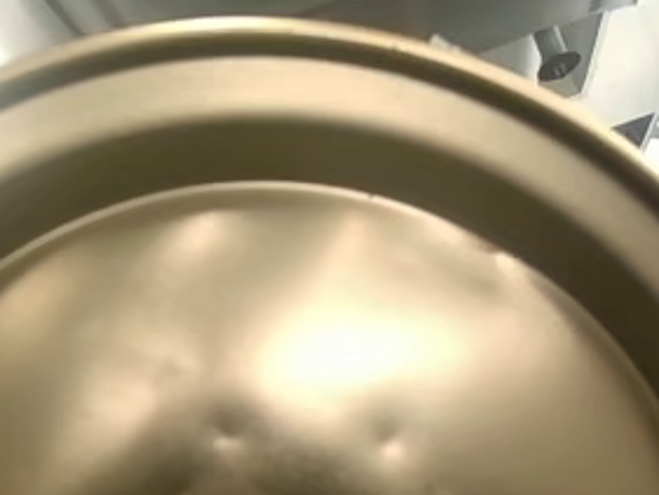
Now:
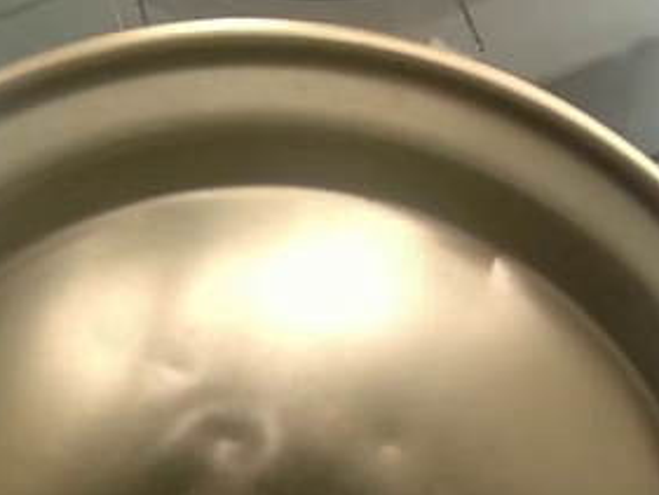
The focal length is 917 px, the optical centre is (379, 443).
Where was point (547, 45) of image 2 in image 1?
out of view
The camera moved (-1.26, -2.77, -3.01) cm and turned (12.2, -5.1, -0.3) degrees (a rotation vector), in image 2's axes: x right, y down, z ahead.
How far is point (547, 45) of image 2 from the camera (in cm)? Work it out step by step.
In image 1: out of view, so can't triangulate
Depth ≈ 156.4 cm
